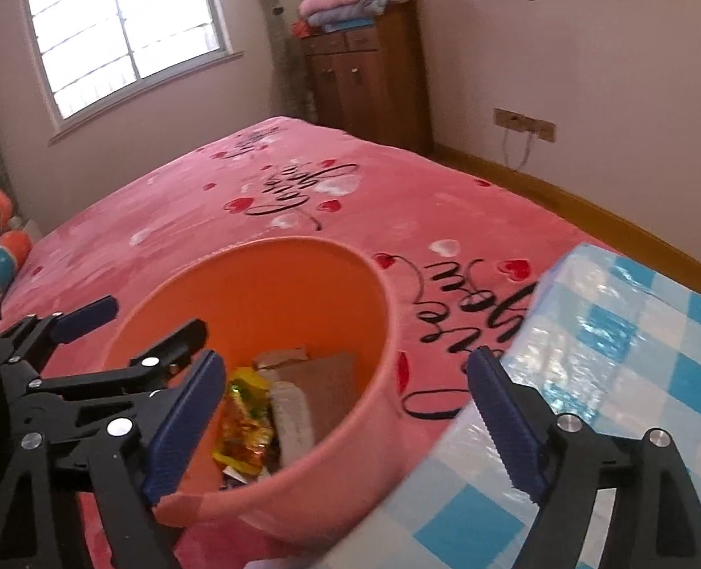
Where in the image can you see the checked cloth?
(661,396)

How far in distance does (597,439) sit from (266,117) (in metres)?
2.801

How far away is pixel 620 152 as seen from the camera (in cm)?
101.4

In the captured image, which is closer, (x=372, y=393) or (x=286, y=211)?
(x=372, y=393)

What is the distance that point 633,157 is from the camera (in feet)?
3.191

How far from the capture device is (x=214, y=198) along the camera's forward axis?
0.931 m

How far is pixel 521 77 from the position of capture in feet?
4.026

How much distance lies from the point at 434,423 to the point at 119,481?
36.7 centimetres

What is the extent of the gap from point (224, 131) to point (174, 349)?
2.593 meters

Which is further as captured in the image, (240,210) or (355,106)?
(355,106)

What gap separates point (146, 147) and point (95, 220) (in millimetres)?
1243

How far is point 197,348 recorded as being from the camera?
0.175m

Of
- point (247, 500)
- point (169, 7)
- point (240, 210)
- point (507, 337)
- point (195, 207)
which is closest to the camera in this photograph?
point (247, 500)

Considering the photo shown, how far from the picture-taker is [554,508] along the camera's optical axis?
2.05 inches

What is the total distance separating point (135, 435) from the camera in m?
0.070

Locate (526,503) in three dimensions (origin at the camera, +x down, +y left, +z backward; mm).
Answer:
(158, -123, -191)

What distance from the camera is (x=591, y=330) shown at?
279mm

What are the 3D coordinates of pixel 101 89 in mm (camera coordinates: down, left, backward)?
(-1357, 1793, -1749)
